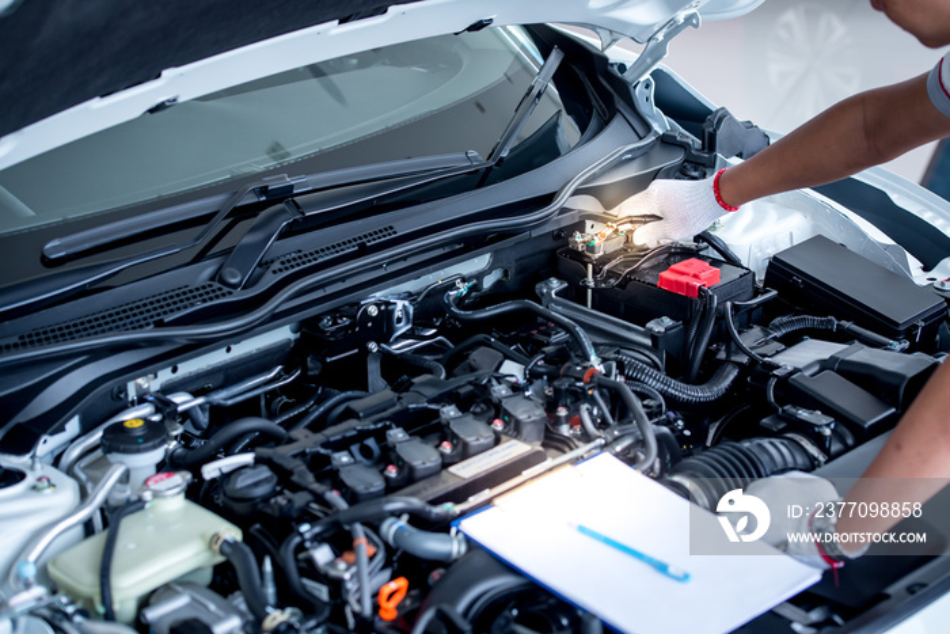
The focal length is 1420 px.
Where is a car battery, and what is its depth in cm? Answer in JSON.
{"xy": [650, 281], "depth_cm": 177.9}
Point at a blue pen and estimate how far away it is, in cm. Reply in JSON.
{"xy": [637, 555], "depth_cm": 138.5}
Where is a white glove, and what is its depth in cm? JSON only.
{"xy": [673, 209], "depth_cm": 192.5}
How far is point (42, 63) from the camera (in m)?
1.382
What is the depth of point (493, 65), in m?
1.934
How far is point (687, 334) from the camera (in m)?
1.753
